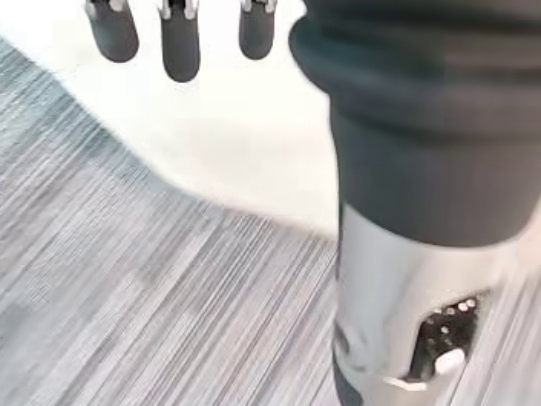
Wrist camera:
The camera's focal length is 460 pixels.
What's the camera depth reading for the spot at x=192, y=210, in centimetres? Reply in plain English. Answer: 64.9 cm, roughly.
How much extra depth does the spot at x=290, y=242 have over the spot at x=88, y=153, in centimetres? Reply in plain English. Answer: Estimated 18.5 cm.
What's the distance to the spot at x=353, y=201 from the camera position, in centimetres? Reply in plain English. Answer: Roughly 7.1 cm.
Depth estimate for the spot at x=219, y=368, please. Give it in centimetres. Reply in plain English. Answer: 69.6 cm, roughly.
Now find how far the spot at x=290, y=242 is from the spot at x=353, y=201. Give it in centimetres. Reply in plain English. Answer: They're about 68.4 cm apart.
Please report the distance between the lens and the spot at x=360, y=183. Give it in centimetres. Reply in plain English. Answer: Maybe 6.8 cm.
